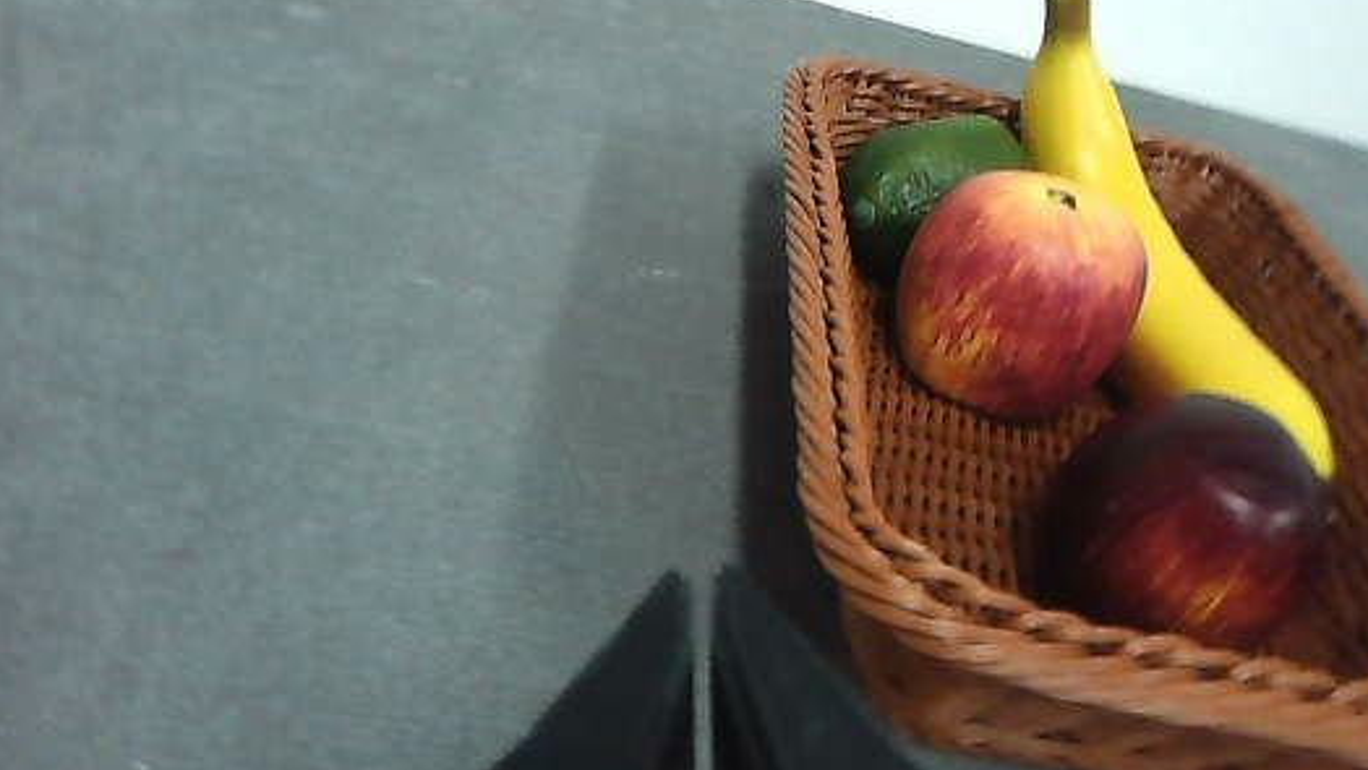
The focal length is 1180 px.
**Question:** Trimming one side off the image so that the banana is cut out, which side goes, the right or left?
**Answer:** right

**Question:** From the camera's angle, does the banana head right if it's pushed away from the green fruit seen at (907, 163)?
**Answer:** yes

